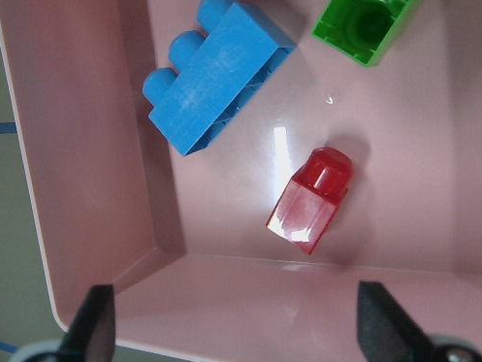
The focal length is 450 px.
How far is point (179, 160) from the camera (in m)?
0.34
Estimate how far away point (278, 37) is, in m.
0.26
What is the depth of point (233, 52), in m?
0.26
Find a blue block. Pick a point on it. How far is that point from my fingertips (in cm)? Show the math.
Where the fingertips would meet: at (233, 297), depth ~ 16.0 cm
Blue block: at (223, 66), depth ~ 26.6 cm
Ahead = object depth - fingertip depth = 26.6 - 16.0 = 10.6 cm
Right of the fingertips ~ 0.2 cm
Down from the fingertips ~ -9.8 cm
Total distance = sqrt(ahead**2 + right**2 + down**2) = sqrt(10.6**2 + 0.2**2 + (-9.8)**2) = 14.4 cm
